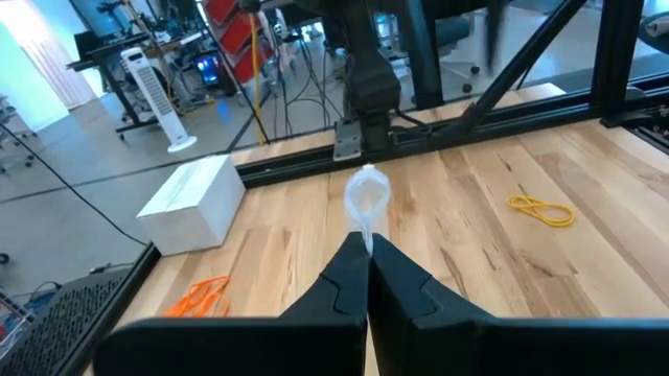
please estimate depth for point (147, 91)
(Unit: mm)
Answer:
It's 2919 mm away.
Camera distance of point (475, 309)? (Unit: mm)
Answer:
I'd estimate 61 mm.
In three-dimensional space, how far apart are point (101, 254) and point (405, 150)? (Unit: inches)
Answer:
Somewhere around 84.7 in.
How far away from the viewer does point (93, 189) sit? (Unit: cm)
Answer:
Approximately 289.5 cm.
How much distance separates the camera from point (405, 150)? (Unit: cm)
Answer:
Somewhere near 57.7 cm.
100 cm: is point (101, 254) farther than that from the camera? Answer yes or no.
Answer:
yes
